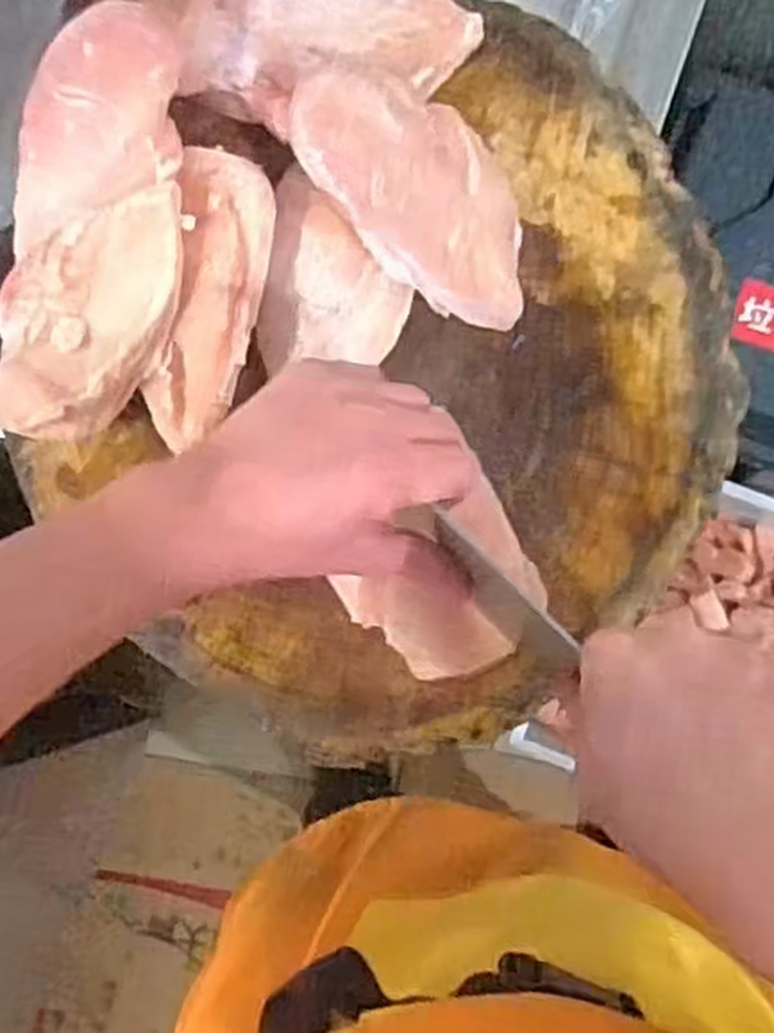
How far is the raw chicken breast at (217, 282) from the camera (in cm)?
55.6
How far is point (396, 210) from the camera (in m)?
0.53
